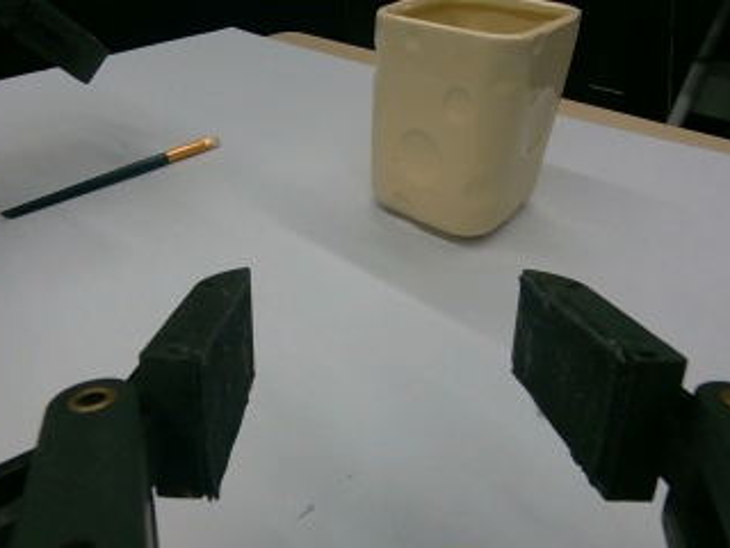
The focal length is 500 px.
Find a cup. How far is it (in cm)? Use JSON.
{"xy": [475, 53], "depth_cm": 21.2}
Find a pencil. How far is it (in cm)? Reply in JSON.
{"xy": [195, 147], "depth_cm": 36.4}
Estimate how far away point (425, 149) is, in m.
0.25
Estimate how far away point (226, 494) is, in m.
0.17
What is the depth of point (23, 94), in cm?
46.1
